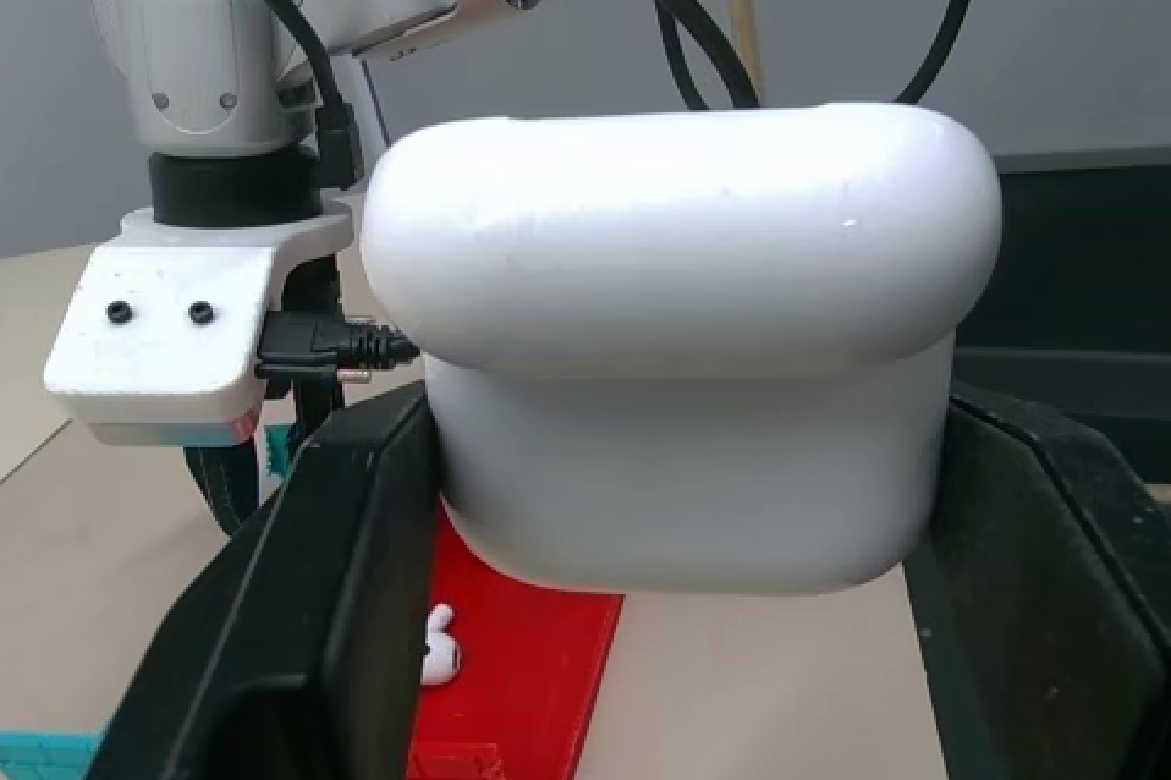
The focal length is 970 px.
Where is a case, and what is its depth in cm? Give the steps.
Position in the image: (680, 363)
Opposite edges: (421, 348), (952, 348)
Span in pixels = 952 - 421 = 531 px
True span ≈ 4.6 cm
Distance = focal length · true span / span in pixels = 970 · 4.6 / 531 = 8.4 cm
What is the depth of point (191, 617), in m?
0.066
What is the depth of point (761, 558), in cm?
9.2
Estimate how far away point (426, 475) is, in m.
0.094
